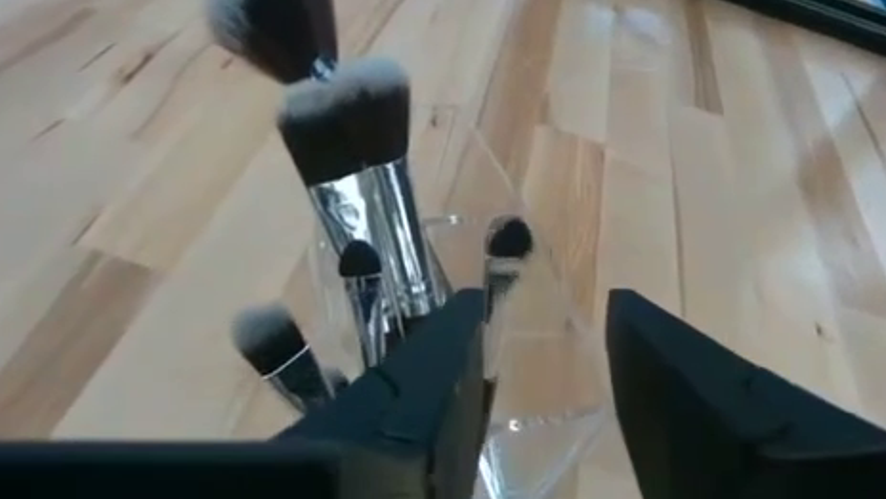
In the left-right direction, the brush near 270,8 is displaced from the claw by 0.076 m left.
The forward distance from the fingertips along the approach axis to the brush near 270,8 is 0.095 m.
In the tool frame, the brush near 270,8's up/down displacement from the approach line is 0.050 m up.
